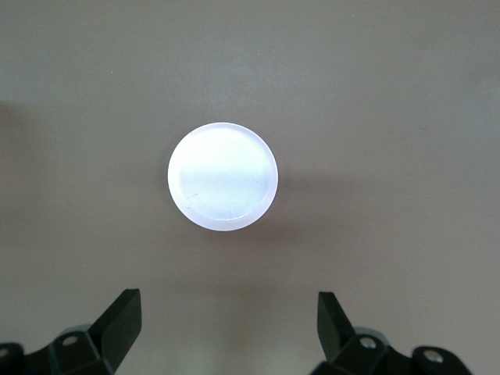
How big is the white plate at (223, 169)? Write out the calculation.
True size ≈ 18.5 cm
Opposite edges: (168, 176), (277, 176)
Apparent size = 277 - 168 = 109 px
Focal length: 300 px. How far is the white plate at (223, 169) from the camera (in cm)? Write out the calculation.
Distance = focal length * true size / apparent size = 300 * 18.5 / 109 = 50.9 cm
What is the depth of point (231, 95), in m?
0.498
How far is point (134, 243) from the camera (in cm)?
55.2
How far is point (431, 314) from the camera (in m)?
0.580
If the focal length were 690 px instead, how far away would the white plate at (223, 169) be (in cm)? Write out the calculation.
Distance = focal length * true size / apparent size = 690 * 18.5 / 109 = 117.1 cm
